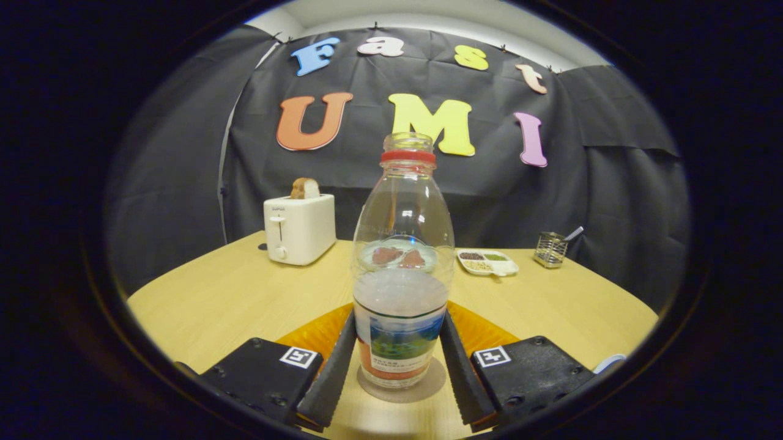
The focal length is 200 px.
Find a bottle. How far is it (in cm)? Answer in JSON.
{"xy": [404, 237], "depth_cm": 9.0}
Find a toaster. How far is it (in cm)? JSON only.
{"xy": [297, 217], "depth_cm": 38.2}
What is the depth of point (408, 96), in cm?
64.1
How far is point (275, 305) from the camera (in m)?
0.255
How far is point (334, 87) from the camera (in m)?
0.613
